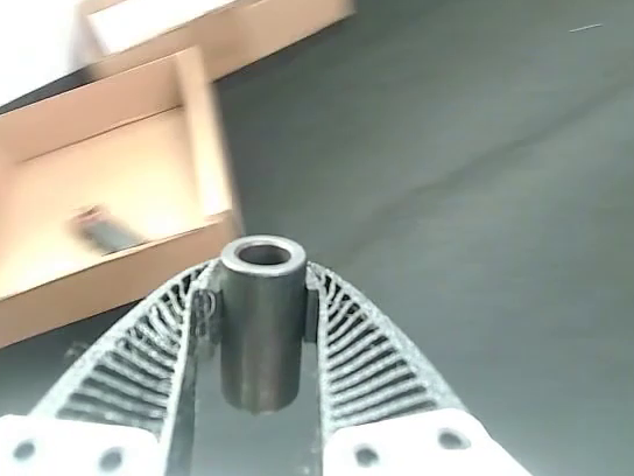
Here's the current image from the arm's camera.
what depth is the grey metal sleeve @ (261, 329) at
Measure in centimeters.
12 cm.
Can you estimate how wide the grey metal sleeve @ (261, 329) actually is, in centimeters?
2 cm.
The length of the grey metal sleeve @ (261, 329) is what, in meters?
0.04 m.
